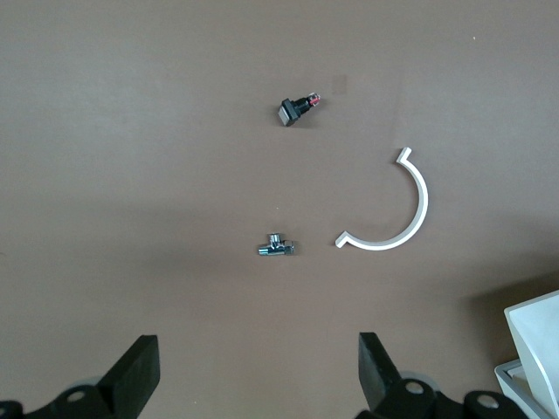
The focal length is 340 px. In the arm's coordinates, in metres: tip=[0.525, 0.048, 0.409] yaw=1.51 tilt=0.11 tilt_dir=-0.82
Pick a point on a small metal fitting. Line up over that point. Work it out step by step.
Small metal fitting: pixel (279, 246)
Going straight down, the gripper lands at: (294, 208)
Offset right in the picture ≈ -0.027 m
Offset up in the picture ≈ -0.063 m
Picture right, in the arm's axes = (cos(yaw), sin(yaw)) = (cos(1.51), sin(1.51)) = (0.061, 0.998)
Picture up, in the arm's axes = (-sin(yaw), cos(yaw)) = (-0.998, 0.061)
Move = offset right × picture right + offset up × picture up = -0.027 × (0.061, 0.998) + (-0.063) × (-0.998, 0.061) = (0.061, -0.031) m
New position = tip + move = (0.525, 0.048) + (0.061, -0.031) = (0.586, 0.017) m
Length of the move = √(0.061² + (-0.031)²) = 0.068 m
Lined up before the move (within 0.02 m)? 0.068 ≥ 0.02, so no
